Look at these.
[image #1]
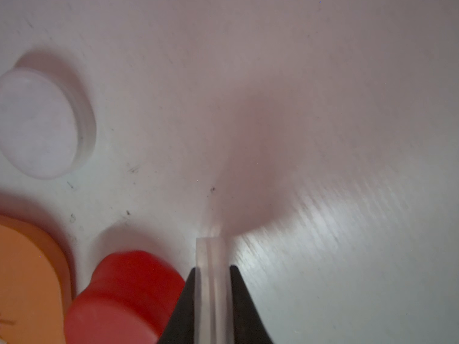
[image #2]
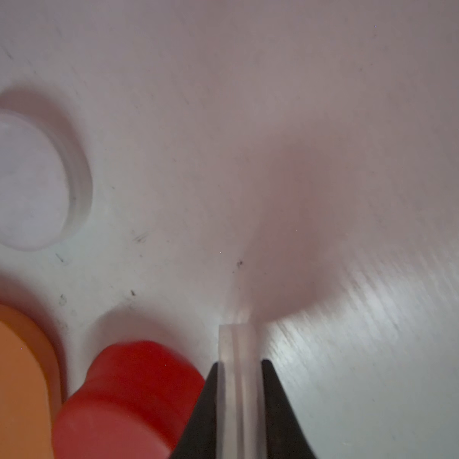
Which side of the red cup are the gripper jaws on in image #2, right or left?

right

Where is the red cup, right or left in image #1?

left

